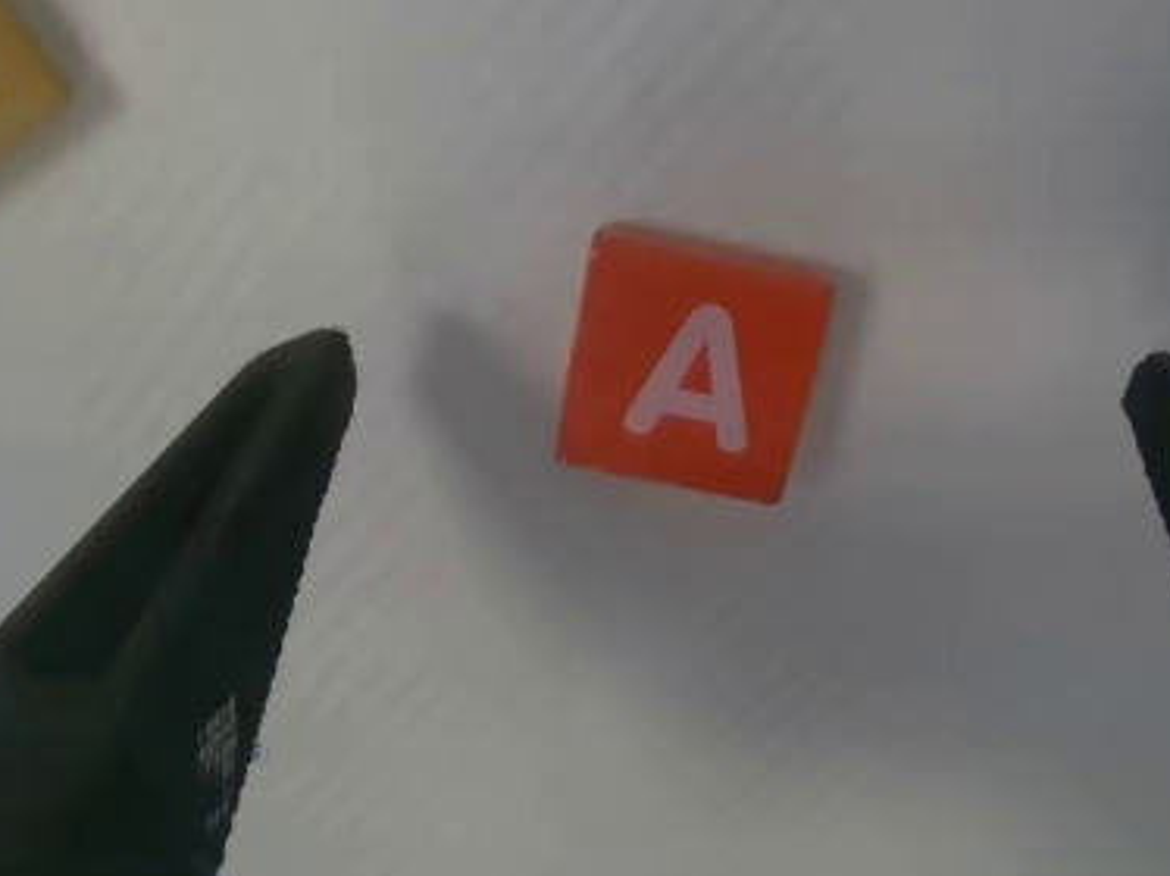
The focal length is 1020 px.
the block seen at (696, 367) observed depth (meters) = 0.125
the block seen at (696, 367) span across (meters) = 0.029
